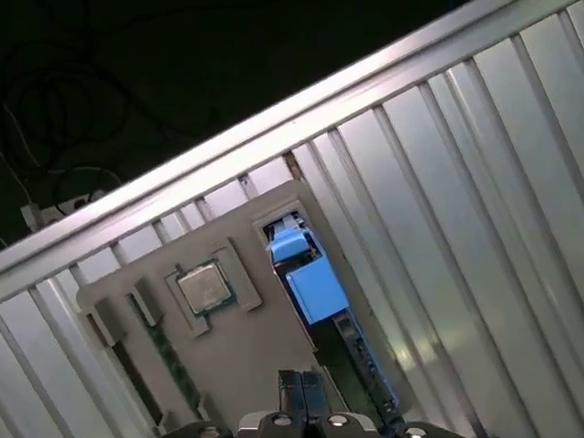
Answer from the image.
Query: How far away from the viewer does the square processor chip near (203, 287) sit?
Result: 34.5 centimeters
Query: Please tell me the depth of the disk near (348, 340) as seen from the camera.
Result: 21.3 centimeters
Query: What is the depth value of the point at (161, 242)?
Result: 35.8 centimeters
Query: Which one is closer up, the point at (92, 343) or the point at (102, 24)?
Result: The point at (92, 343)
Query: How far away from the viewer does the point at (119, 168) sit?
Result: 116.6 centimeters
